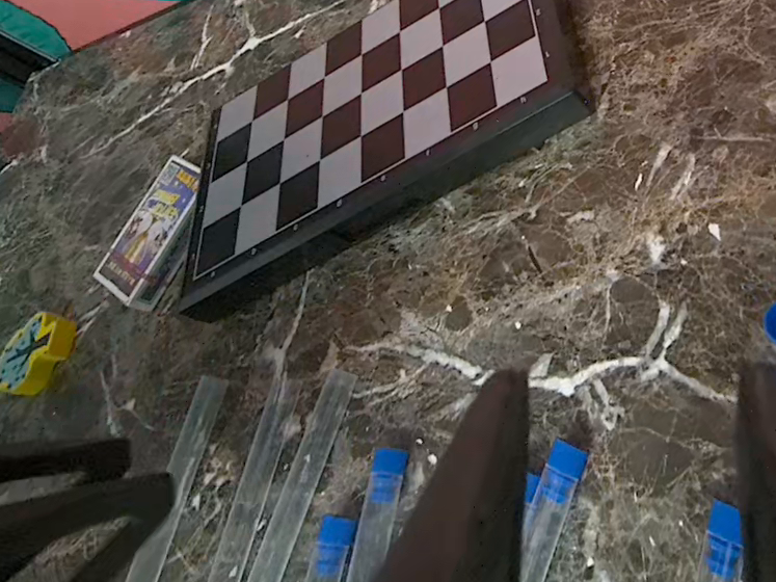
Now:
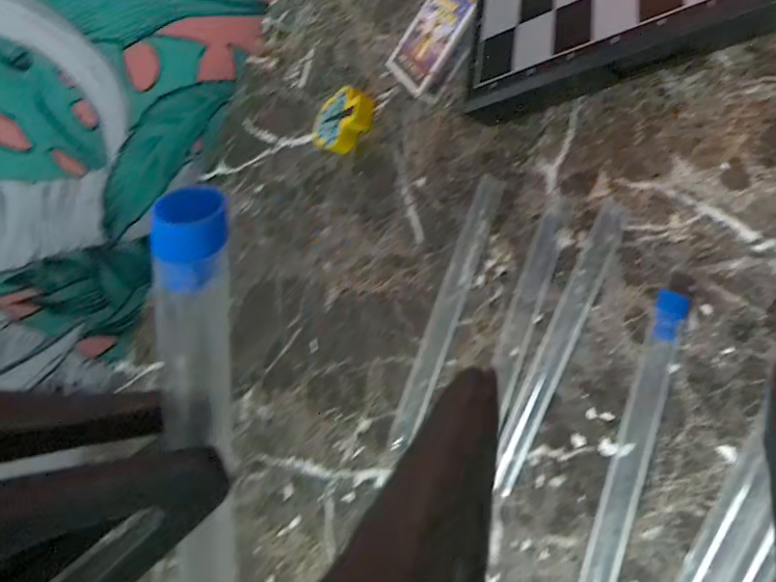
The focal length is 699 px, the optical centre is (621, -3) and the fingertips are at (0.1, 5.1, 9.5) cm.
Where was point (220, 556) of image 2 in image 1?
out of view
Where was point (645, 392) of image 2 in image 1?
[364, 567]
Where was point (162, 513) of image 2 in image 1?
out of view
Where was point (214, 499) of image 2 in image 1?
out of view
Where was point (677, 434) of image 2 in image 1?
out of view
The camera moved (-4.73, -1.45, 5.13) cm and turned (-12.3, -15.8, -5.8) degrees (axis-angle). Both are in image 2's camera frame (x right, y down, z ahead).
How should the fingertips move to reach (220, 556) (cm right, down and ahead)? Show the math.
Same point in image 1: out of view, so can't triangulate
Depth ≈ 17.0 cm
Right of the camera ≈ -9.8 cm
Down from the camera ≈ 12.7 cm
Offset = (right, down, depth) − fingertips = (-9.8, 12.7, 17.0) − (0.1, 5.1, 9.5) = (-9.9, 7.6, 7.5) cm
Is that point where the fingertips would close? no
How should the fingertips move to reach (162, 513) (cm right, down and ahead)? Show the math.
Same point in image 1: out of view, so can't triangulate
Depth ≈ 16.6 cm
Right of the camera ≈ -10.9 cm
Down from the camera ≈ 11.5 cm
Offset = (right, down, depth) − fingertips = (-10.9, 11.5, 16.6) − (0.1, 5.1, 9.5) = (-11.0, 6.4, 7.1) cm
Is that point where the fingertips would close? no
